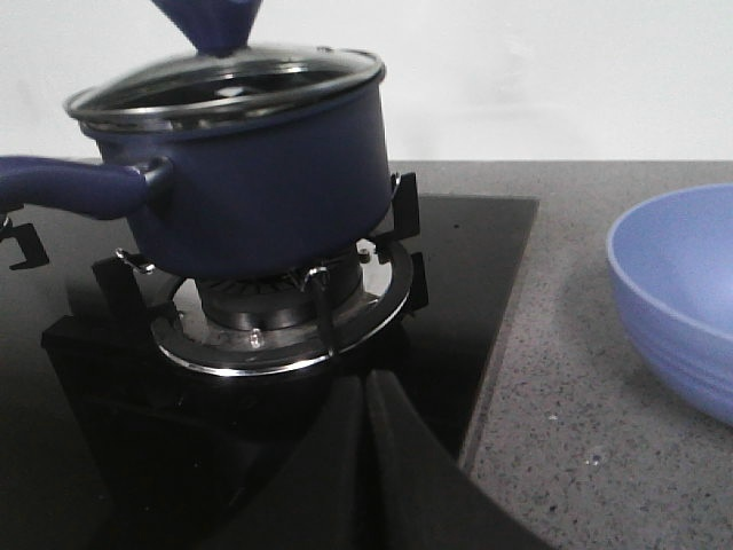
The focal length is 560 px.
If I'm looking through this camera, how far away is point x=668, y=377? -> roughly 228 mm
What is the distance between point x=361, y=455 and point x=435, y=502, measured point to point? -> roughly 20 mm
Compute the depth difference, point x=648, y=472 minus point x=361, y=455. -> roughly 149 mm
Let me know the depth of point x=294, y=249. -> roughly 285 mm
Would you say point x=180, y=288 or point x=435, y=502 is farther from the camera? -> point x=180, y=288
